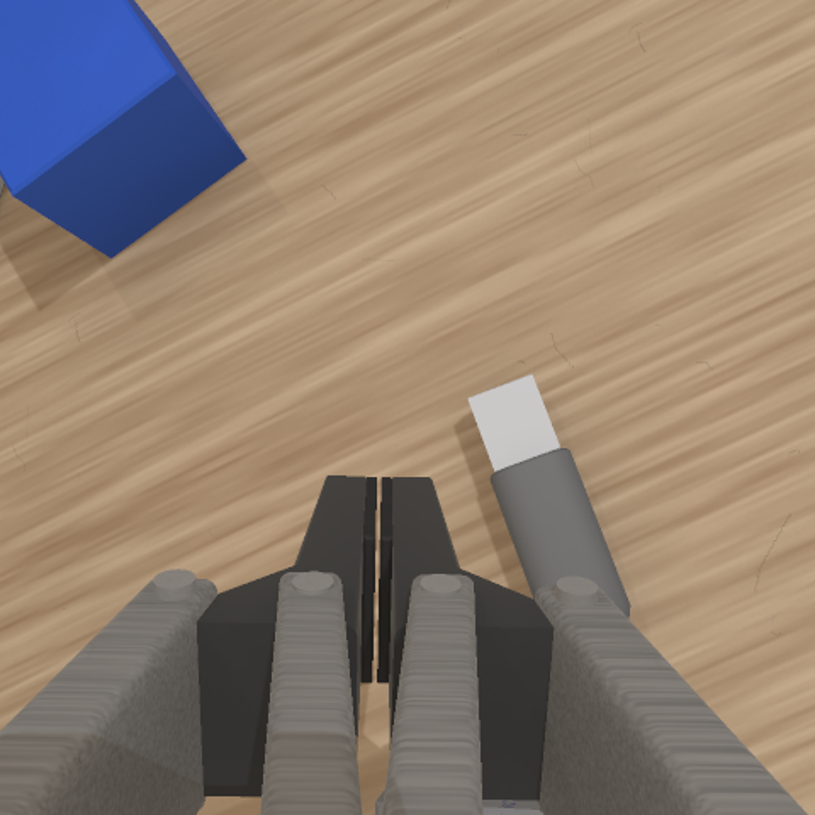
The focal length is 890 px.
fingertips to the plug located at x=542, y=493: 5.4 centimetres
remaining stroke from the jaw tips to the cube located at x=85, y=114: 6.7 centimetres
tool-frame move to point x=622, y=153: Right: 5.7 centimetres, then up: 5.9 centimetres, then forward: 8.6 centimetres
